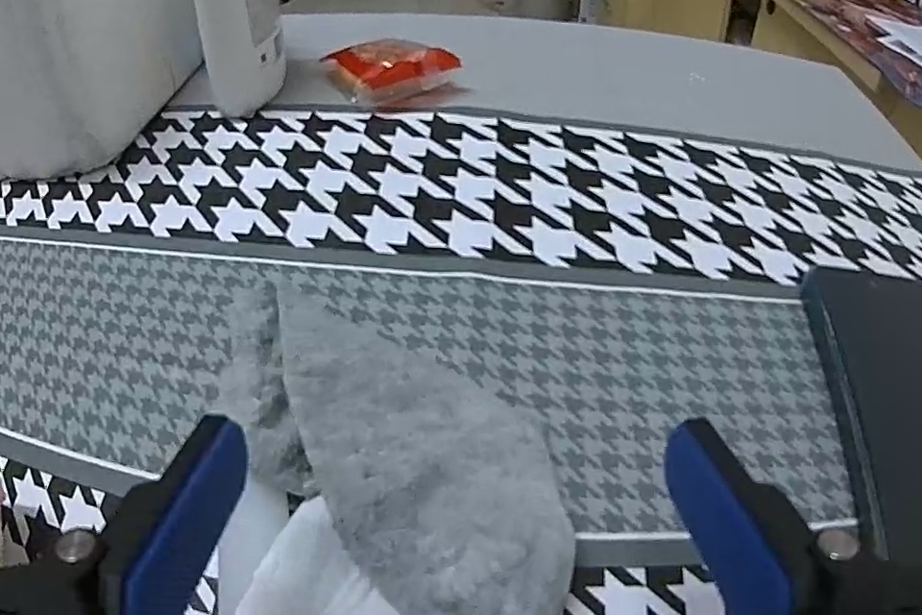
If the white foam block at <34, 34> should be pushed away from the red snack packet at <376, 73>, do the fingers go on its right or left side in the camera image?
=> Right.
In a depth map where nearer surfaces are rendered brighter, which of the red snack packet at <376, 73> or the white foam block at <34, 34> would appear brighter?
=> The white foam block.
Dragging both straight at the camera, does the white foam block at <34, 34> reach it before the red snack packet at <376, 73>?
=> Yes.
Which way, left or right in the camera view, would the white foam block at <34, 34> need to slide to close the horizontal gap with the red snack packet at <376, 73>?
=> Right.
